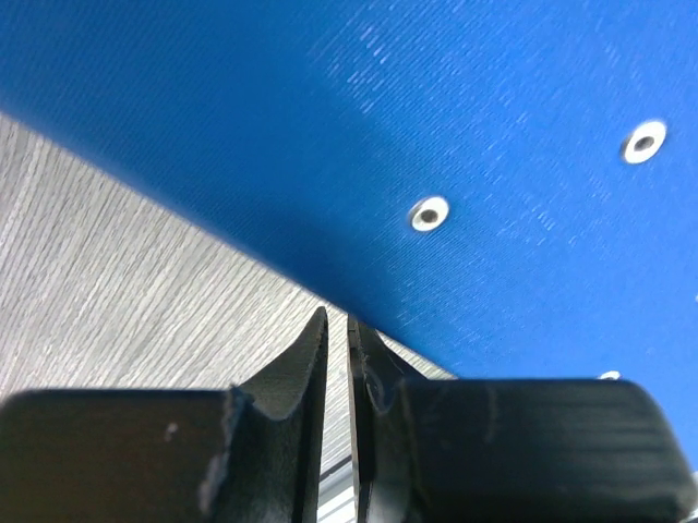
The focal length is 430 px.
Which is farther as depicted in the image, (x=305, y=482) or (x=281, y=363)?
(x=281, y=363)

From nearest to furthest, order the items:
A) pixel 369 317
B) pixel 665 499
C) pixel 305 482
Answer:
1. pixel 665 499
2. pixel 305 482
3. pixel 369 317

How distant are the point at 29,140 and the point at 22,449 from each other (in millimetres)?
129

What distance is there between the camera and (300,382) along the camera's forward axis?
0.08m

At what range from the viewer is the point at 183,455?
0.03 meters

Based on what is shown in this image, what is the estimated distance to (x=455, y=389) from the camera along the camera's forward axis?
3.5cm

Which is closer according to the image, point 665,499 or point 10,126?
point 665,499

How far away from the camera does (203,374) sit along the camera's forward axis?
21.2 cm

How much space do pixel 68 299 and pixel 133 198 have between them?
58mm

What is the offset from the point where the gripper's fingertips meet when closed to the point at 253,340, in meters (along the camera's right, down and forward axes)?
(-0.042, 0.018, 0.051)

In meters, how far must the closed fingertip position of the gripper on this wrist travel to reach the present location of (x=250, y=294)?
0.05

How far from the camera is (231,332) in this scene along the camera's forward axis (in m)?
0.20

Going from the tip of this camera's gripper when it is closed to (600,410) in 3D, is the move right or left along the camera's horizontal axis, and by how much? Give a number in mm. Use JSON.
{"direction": "right", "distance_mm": 24}

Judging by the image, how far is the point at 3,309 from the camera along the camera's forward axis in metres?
0.17

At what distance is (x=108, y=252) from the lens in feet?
0.51

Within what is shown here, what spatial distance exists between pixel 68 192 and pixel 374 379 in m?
0.12

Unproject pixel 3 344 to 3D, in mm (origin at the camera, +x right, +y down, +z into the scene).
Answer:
(-146, 34, 179)

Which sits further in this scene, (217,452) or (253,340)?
(253,340)

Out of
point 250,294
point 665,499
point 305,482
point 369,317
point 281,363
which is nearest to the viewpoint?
point 665,499

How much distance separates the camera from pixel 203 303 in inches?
7.12

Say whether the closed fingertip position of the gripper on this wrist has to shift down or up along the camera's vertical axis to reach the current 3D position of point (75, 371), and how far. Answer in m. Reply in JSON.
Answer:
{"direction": "down", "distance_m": 0.031}

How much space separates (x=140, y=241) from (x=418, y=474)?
5.87 inches

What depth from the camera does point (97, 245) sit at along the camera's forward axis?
6.07 inches

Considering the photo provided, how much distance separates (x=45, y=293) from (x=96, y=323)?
0.02 metres

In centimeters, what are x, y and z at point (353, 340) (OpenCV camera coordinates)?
(0.1, 2.0, 11.4)

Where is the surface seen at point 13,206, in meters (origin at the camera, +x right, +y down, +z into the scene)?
(-0.111, -0.019, 0.139)

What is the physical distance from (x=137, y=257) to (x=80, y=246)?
0.064 feet
